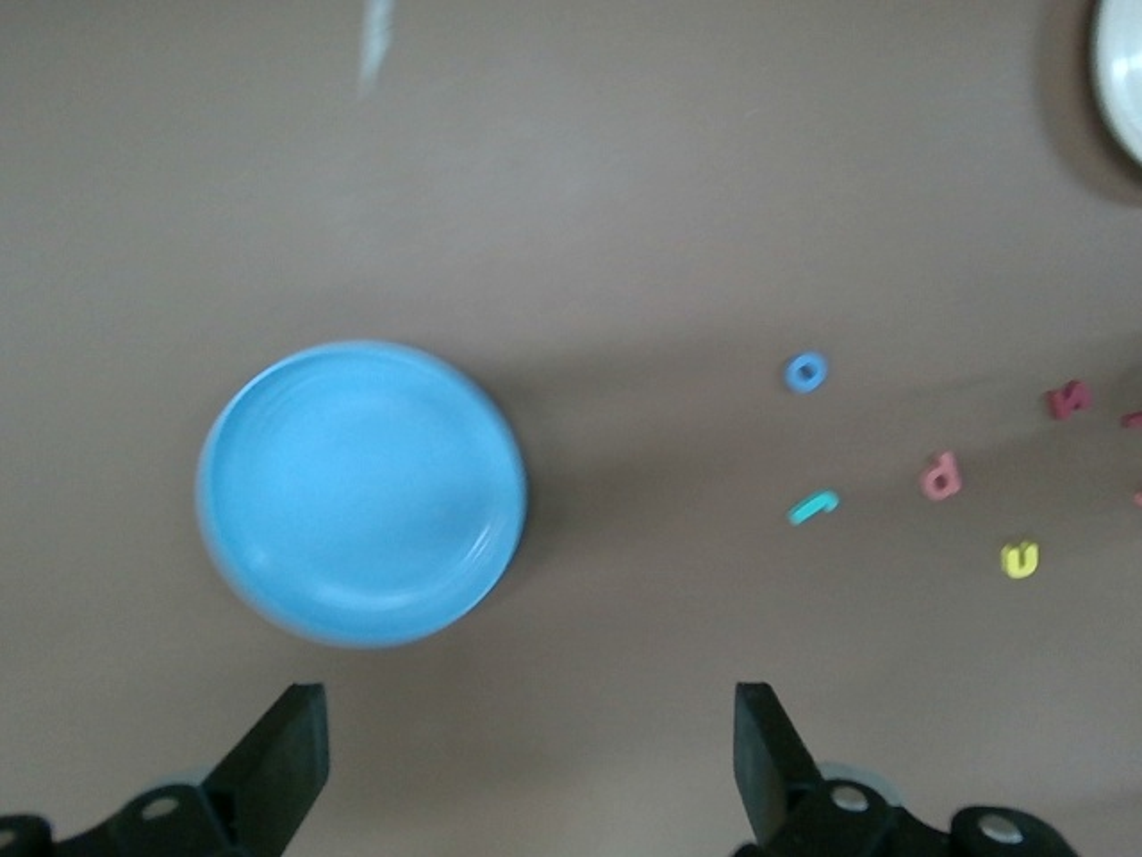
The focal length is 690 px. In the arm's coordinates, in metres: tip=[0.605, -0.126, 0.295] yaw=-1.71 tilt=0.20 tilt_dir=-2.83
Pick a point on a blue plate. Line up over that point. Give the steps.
Blue plate: at (361, 491)
Going straight down, the gripper lands at: (520, 412)
Offset right in the image ≈ -0.105 m
Offset up in the image ≈ -0.047 m
Image right, in the arm's axes = (cos(yaw), sin(yaw)) = (cos(-1.71), sin(-1.71)) = (-0.139, -0.990)
Image up, in the arm's axes = (-sin(yaw), cos(yaw)) = (0.990, -0.139)
Move = offset right × image right + offset up × image up = -0.105 × (-0.139, -0.990) + (-0.047) × (0.990, -0.139) = (-0.032, 0.110) m
Target = tip + move = (0.605, -0.126) + (-0.032, 0.110) = (0.573, -0.016) m
Length of the move = √((-0.032)² + 0.110²) = 0.115 m
Lined up before the move (within 0.02 m)? 0.115 ≥ 0.02, so no
